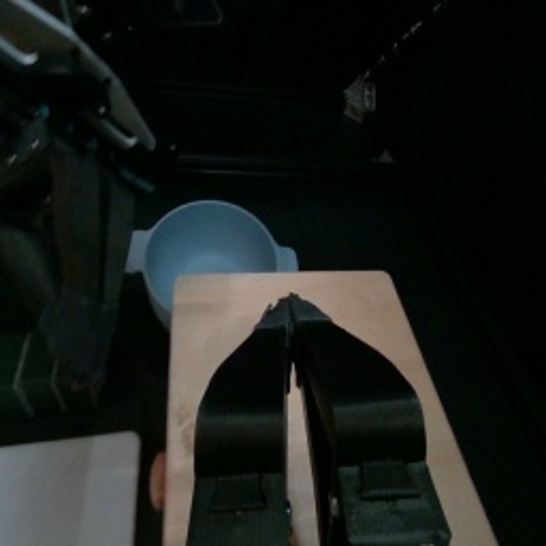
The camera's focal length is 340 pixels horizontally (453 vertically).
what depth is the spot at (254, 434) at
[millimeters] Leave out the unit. 72
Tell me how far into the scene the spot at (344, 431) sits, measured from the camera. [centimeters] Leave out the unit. 7.2
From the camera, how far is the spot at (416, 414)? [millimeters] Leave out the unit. 72
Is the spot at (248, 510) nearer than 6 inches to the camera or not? Yes
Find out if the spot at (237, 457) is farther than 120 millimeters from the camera No
